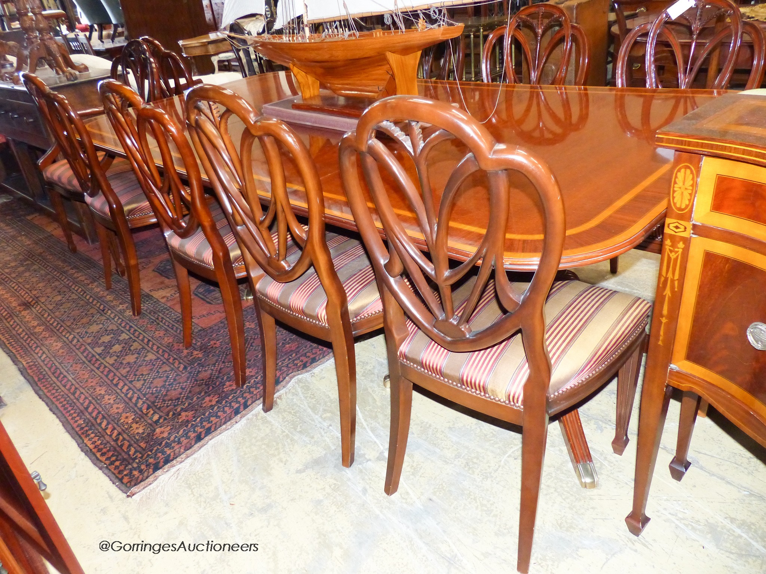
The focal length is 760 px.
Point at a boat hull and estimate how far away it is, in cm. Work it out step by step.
Position in the image: (355, 60)
Endpoints: (237, 36), (461, 33)
Span in pixels = sqrt((461 - 237)**2 + (36 - 33)**2) = 224 px
Physical span ~ 84.9 cm
Distance from the camera = focal length * physical span / span in pixels = 760 * 84.9 / 224 = 288.1 cm
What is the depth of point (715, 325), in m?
2.003
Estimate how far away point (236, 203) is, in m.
2.516
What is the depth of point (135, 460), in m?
2.903
